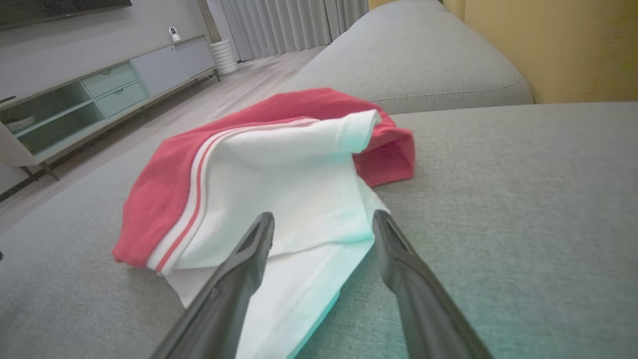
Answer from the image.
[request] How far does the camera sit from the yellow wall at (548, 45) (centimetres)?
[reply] About 41.9 centimetres from the camera.
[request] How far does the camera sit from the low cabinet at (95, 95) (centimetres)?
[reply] About 178.6 centimetres from the camera.
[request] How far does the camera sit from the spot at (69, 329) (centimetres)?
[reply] About 15.1 centimetres from the camera.
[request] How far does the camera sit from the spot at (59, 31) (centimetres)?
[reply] About 180.7 centimetres from the camera.
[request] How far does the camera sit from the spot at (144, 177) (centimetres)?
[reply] About 17.3 centimetres from the camera.
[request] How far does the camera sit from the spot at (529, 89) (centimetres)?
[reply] About 44.5 centimetres from the camera.
